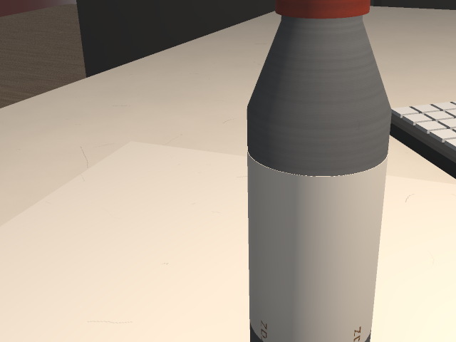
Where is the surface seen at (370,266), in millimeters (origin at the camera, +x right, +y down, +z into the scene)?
(51, 34, 205)

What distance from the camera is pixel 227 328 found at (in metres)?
0.252

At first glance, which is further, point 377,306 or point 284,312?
point 377,306

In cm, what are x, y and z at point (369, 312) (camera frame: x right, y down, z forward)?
(5.3, 5.3, 21.6)

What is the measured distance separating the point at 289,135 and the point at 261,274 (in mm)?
58

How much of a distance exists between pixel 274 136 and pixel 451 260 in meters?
0.161

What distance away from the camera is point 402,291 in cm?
27.3

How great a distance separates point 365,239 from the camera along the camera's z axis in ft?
0.645

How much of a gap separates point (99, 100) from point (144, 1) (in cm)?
93.2

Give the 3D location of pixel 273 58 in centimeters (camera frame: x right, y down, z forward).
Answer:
(1.5, -3.6, 18.5)

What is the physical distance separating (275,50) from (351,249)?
7.2 cm

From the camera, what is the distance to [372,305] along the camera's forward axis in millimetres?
218

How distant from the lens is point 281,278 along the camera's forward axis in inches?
7.96

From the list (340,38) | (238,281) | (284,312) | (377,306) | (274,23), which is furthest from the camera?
(274,23)

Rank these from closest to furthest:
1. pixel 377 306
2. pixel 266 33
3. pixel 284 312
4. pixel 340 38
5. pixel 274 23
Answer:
pixel 340 38 < pixel 284 312 < pixel 377 306 < pixel 266 33 < pixel 274 23

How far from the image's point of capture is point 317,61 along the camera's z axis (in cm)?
17.5

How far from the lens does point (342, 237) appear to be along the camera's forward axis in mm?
191

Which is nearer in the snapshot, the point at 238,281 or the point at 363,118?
the point at 363,118

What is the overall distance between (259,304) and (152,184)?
188 millimetres

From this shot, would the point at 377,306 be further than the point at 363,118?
Yes

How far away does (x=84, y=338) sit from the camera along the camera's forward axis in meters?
0.248

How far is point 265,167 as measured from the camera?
0.190 m

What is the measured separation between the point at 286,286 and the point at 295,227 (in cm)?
2.5
